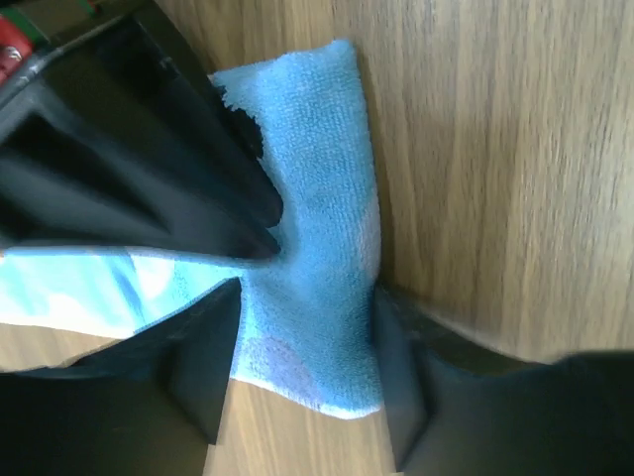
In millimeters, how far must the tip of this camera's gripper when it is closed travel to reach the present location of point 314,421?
87

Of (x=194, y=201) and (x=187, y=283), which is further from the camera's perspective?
(x=187, y=283)

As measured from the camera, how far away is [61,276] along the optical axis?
0.255 metres

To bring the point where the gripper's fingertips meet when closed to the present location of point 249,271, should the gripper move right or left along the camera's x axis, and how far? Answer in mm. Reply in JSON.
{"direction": "left", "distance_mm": 22}

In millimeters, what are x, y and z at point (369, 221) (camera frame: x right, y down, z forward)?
(17, -8, 133)

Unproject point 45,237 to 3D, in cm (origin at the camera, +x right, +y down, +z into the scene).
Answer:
(-8.0, -0.2, 11.1)

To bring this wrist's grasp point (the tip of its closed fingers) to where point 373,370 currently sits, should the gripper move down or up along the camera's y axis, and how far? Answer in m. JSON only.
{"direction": "down", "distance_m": 0.032}

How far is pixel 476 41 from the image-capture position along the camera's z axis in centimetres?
10.8

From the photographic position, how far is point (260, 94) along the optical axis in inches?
5.00

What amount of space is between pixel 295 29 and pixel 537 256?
0.354 feet

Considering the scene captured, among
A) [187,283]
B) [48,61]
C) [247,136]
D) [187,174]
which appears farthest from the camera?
[187,283]

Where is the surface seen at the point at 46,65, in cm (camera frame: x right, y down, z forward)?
(-5.9, -3.9, 8.3)

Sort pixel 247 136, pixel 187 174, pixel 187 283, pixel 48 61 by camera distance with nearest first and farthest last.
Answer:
pixel 48 61 < pixel 187 174 < pixel 247 136 < pixel 187 283

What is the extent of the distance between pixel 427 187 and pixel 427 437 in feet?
0.264

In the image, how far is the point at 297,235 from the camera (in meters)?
0.136

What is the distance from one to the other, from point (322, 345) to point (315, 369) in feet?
0.040

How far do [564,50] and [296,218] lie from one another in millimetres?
90

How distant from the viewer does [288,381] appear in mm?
163

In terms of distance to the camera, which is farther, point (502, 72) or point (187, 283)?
point (187, 283)

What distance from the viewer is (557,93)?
0.104 metres

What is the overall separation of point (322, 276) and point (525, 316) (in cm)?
7.0

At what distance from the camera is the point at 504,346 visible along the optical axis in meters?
0.136

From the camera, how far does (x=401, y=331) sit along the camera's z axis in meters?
0.093

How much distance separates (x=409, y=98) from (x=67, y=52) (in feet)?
0.302

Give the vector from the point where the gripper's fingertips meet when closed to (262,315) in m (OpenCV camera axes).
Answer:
(-0.018, 0.013, 0.009)

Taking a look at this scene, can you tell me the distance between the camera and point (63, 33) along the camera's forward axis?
88mm
